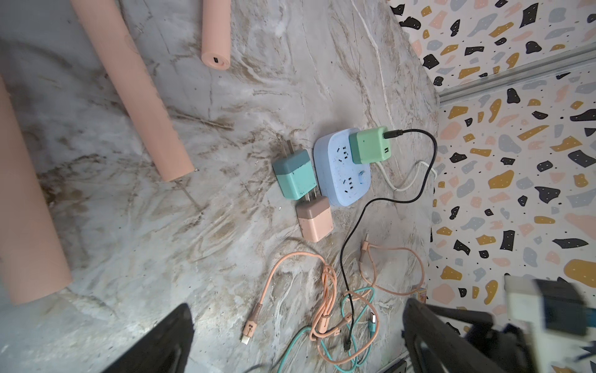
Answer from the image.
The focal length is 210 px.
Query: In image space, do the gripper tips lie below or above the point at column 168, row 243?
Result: Below.
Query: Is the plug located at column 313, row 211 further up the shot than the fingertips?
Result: Yes.
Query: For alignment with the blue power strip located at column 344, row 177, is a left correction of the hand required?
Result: No.
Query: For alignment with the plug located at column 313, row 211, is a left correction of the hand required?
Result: No.
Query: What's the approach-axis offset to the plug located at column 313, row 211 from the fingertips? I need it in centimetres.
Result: 15.6cm.
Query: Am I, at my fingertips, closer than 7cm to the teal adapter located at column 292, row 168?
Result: No.
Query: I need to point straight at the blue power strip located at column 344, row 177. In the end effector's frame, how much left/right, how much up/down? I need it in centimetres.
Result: Right 7.0cm / down 2.5cm.
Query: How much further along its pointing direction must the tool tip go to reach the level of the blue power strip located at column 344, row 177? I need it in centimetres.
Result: 20.6cm.
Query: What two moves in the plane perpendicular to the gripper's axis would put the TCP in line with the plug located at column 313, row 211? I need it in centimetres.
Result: Right 2.3cm / down 4.6cm.
